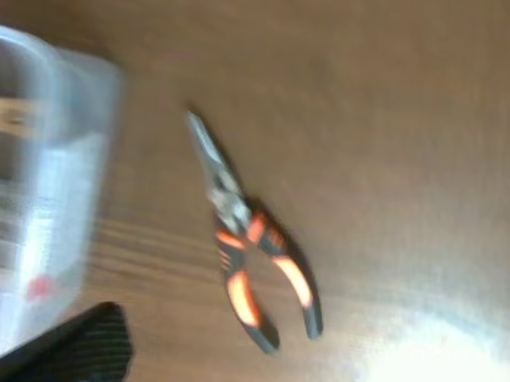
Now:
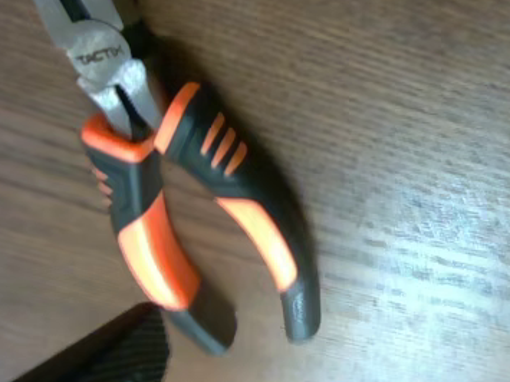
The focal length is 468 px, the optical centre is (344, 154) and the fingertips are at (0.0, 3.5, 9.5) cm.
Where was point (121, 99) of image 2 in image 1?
[234, 219]
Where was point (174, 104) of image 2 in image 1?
[256, 220]
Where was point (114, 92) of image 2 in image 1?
[231, 217]
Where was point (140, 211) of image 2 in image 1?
[238, 271]
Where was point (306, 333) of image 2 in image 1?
[317, 333]
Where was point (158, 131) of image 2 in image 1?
[249, 231]
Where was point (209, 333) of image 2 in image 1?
[268, 341]
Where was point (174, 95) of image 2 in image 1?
[256, 217]
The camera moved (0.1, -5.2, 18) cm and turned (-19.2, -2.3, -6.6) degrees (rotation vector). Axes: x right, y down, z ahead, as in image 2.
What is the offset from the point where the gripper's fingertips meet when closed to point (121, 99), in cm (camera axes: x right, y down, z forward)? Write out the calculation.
Match in image 1: (234, 219)
Lens distortion: small
With the camera's turn undone = (234, 219) rotated by (19.2, 2.3, 6.6) degrees = (255, 49)
Parallax in x = 255 - 121 = 134 px
Pixels from centre = 255 - 344 = -89 px
Depth = (focal length * move right - pixels from centre * move ahead) / parallax = (468 * 0.1 - (-89) * 18) / 134 = (46.8 - (-1602)) / 134 = 1648.8 / 134 = 12.3 cm
Right of the camera = (x - centre x) * depth / focal length = (121 - 344) * 12.3 / 468 = -5.9 cm
Down from the camera = (y - centre y) * depth / focal length = (99 - 154) * 12.3 / 468 = -1.4 cm
Offset = (right, down, depth) - fingertips = (-5.9, -1.4, 12.3) - (0.0, 3.5, 9.5) = (-5.9, -4.9, 2.8) cm
Between the fingers? no
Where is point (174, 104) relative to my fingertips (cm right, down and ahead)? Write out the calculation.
Match in image 1: (256, 220)
Lens distortion: small
With the camera's turn undone = (256, 220) rotated by (19.2, 2.3, 6.6) degrees = (277, 52)
Parallax in x = 277 - 174 = 103 px
Pixels from centre = 277 - 344 = -67 px
Depth = (focal length * move right - pixels from centre * move ahead) / parallax = (468 * 0.1 - (-67) * 18) / 103 = (46.8 - (-1206)) / 103 = 1252.8 / 103 = 12.2 cm
Right of the camera = (x - centre x) * depth / focal length = (174 - 344) * 12.2 / 468 = -4.4 cm
Down from the camera = (y - centre y) * depth / focal length = (104 - 154) * 12.2 / 468 = -1.3 cm
Offset = (right, down, depth) - fingertips = (-4.4, -1.3, 12.2) - (0.0, 3.5, 9.5) = (-4.4, -4.8, 2.7) cm
Between the fingers? no
